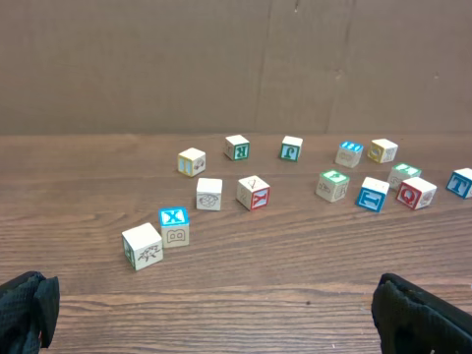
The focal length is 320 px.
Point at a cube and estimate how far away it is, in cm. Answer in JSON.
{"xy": [141, 237], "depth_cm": 31.5}
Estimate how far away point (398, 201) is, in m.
0.43
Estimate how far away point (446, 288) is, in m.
0.31
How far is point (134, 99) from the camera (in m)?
0.59
